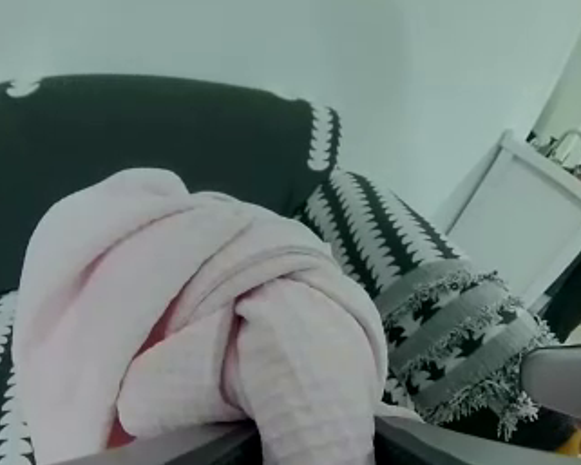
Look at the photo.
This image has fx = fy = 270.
Using depth, how far is the spot at pixel <388, 288> from the spot at pixel <256, 136>? [cm]
Answer: roughly 31.2 cm
How far back from the lens is the spot at pixel <247, 364>? [cm]
Answer: roughly 8.1 cm
How far is the spot at pixel <388, 288> from me, looking through this camera? [cm]
Answer: roughly 36.2 cm
Which is closest to the camera between the spot at pixel <444, 422> and the spot at pixel <491, 183>?
Answer: the spot at pixel <444, 422>
Between the spot at pixel <533, 102> and the spot at pixel <440, 388>, which is further from where the shot was taken?
Answer: the spot at pixel <533, 102>
Tell me how far it is between the spot at pixel <491, 183> and the spot at pixel <247, 364>. [cm]
Answer: roughly 118.8 cm
camera to the spot at pixel <256, 136> distance pls
[cm]
Answer: roughly 44.1 cm
Please give distance of the spot at pixel <440, 388> from the spot at pixel <533, 102>. [cm]
Answer: roughly 118.9 cm
